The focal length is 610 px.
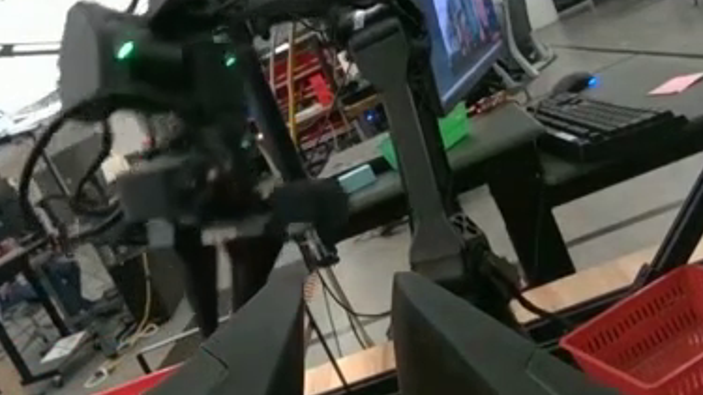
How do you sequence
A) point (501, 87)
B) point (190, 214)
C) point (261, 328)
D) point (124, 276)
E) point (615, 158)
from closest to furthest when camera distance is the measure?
point (261, 328)
point (190, 214)
point (615, 158)
point (501, 87)
point (124, 276)

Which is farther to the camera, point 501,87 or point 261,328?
point 501,87

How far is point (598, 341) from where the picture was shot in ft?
1.86

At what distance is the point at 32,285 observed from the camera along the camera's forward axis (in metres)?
3.82

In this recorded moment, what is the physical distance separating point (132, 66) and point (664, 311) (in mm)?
513

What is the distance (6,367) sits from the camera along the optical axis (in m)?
3.66

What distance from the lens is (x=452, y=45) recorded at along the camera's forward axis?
3.195 ft

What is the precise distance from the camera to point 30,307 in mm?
3917

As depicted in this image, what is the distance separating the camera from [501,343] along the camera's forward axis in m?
0.08

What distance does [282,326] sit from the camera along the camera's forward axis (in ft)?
0.27

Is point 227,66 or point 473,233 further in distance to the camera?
point 473,233

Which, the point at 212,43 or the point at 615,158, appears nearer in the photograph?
the point at 212,43

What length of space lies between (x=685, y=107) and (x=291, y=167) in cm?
62.1

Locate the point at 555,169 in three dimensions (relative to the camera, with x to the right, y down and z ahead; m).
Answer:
(0.324, -0.045, 1.006)

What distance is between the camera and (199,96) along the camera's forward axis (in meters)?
0.40

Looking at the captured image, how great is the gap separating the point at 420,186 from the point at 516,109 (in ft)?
1.89

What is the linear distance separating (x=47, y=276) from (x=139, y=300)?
0.65m

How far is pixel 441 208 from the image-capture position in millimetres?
616

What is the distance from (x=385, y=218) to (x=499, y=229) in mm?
197

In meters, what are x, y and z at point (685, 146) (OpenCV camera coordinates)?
(0.482, -0.074, 0.925)

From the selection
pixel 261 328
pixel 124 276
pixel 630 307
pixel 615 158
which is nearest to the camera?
pixel 261 328

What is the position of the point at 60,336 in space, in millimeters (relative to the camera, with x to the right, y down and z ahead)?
(-1966, 939, 3932)

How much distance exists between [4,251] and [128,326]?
0.94 meters
